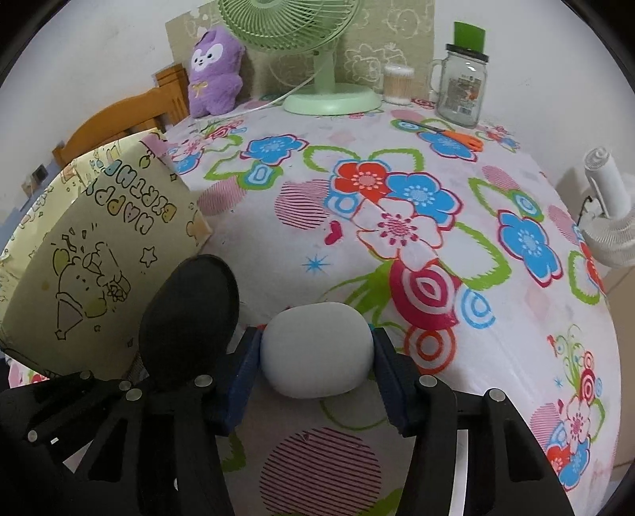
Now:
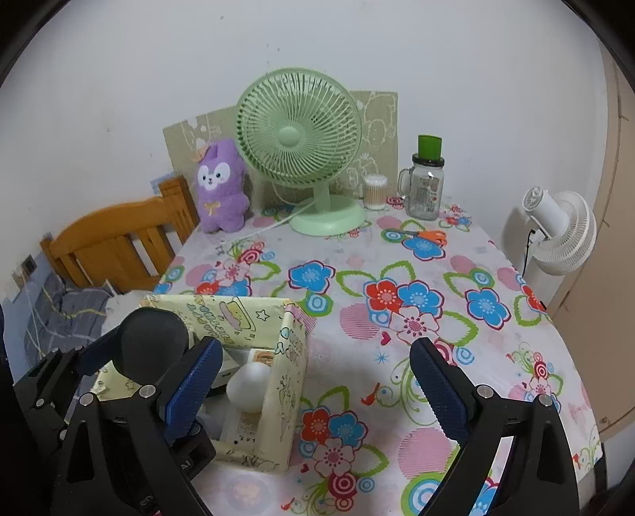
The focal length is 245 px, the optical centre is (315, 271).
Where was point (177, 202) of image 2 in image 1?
[172, 90]
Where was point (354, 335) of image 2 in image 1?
[287, 219]
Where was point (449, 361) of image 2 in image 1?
[445, 309]
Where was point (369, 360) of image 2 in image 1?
[293, 263]
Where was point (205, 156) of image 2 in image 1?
[201, 41]
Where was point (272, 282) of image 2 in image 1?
[225, 153]
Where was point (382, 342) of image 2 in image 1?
[327, 239]
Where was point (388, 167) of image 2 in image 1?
[420, 62]
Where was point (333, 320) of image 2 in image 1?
[269, 196]
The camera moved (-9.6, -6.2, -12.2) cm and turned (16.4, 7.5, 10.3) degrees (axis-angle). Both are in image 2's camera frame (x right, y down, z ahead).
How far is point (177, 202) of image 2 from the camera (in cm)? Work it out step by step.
Match in image 1: (172, 90)
Lens distortion: too large to triangulate
Depth by eye: about 56.1 cm
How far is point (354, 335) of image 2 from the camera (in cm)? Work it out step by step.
Match in image 1: (287, 219)
Lens distortion: small
Corrected for the turn = (287, 219) rotated by (-16.4, -7.5, -10.3) degrees = (252, 298)
Shift in x = 252 - 354 = -102 px
Pixels from centre = 252 - 315 = -63 px
Depth = (focal length * move right - pixels from centre * move ahead) / shift = (245 * (-9.6) - (-63) * (-12.2)) / (-102) = (-2352 - 768.6) / (-102) = -3120.6 / (-102) = 30.6 cm
